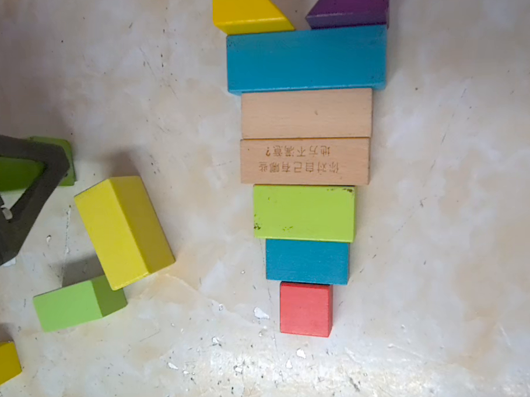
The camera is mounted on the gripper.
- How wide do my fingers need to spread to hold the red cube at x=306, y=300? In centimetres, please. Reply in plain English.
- 3.1 cm, roughly.
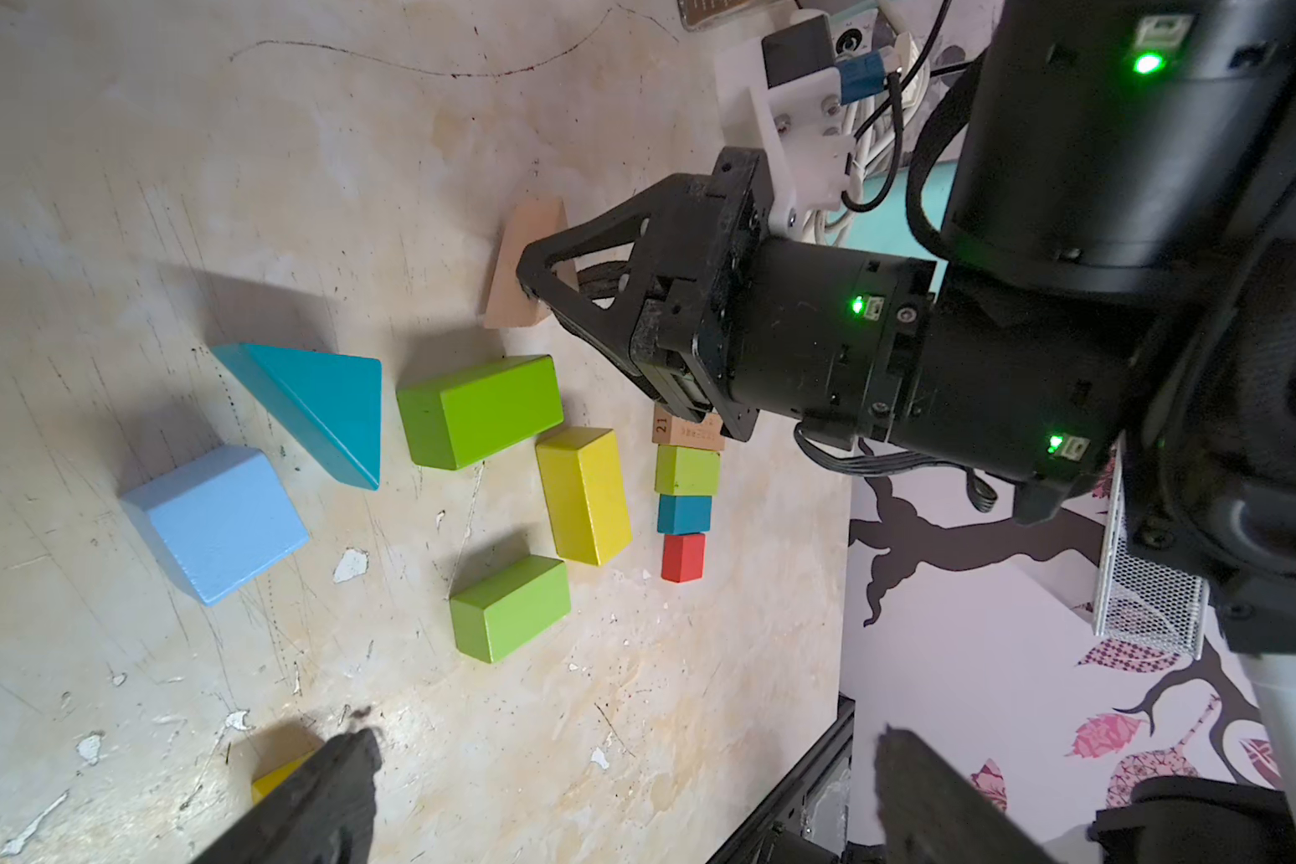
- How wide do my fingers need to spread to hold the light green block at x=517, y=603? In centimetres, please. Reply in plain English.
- 3.1 cm, roughly.
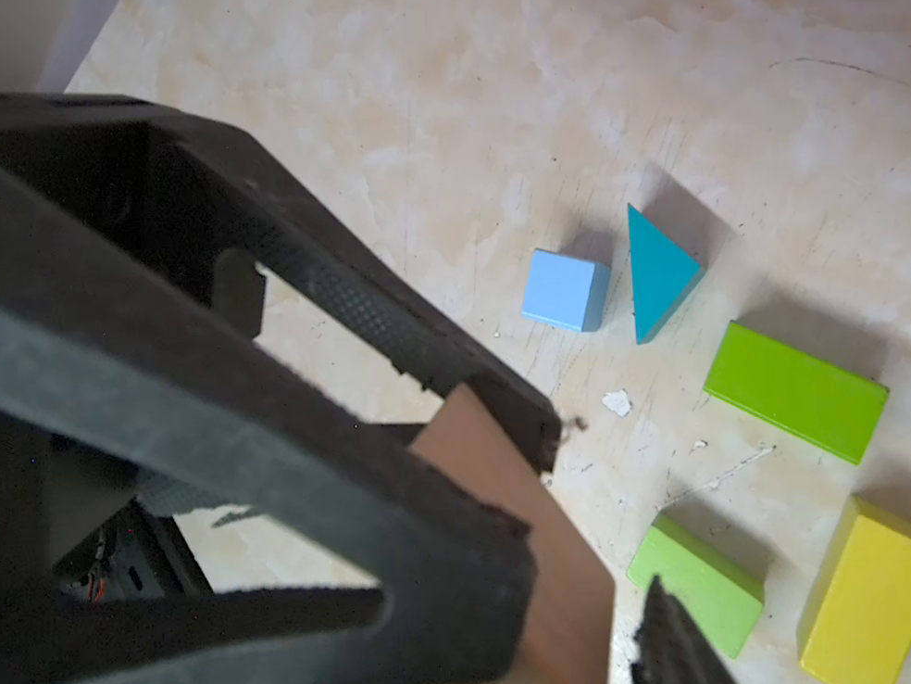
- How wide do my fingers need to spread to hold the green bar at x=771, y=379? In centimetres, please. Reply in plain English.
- 2.8 cm, roughly.
